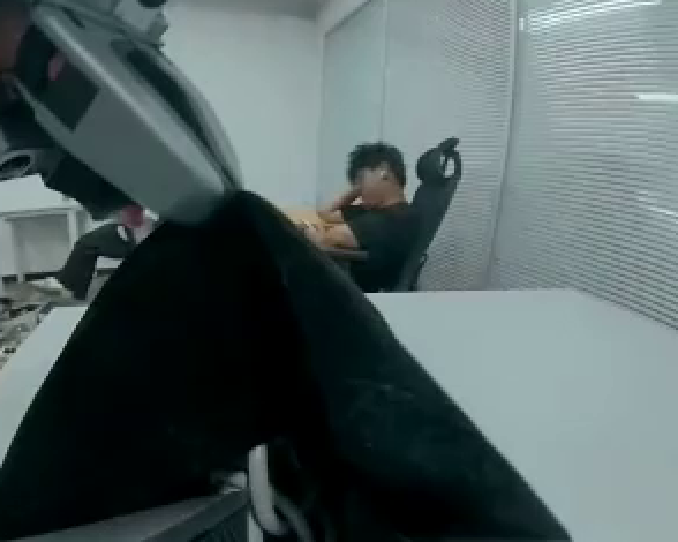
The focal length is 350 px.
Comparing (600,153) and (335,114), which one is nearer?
(600,153)

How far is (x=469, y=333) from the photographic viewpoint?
1.354ft

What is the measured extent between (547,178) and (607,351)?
3.454ft

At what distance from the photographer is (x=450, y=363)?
0.330 meters

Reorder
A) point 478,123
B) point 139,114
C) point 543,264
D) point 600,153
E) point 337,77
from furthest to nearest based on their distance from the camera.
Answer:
point 337,77 → point 478,123 → point 543,264 → point 600,153 → point 139,114

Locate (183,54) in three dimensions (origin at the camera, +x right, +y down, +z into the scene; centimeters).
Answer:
(-126.7, -190.3, 266.1)

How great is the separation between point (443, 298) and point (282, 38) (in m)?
3.224

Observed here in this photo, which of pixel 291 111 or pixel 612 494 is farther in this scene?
pixel 291 111

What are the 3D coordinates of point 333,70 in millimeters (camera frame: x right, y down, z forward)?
(-23, -1680, 2811)

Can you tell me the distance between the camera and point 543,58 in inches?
47.53

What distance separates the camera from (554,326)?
47.0 centimetres

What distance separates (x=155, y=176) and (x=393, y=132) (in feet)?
7.172

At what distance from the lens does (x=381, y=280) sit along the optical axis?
3.842ft

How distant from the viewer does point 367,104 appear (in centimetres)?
234.8

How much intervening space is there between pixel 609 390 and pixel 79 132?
0.439 meters

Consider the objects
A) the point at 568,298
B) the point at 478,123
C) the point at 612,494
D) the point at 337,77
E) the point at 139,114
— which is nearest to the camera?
the point at 139,114

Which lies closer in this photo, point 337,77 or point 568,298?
point 568,298

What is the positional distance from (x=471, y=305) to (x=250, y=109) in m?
2.942

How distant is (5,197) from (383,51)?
316.2 centimetres

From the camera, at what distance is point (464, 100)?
1594mm

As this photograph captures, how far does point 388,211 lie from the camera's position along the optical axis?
1277 millimetres

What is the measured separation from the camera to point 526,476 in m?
0.183

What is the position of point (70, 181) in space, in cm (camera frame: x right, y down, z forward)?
(-13.7, -5.2, 15.2)
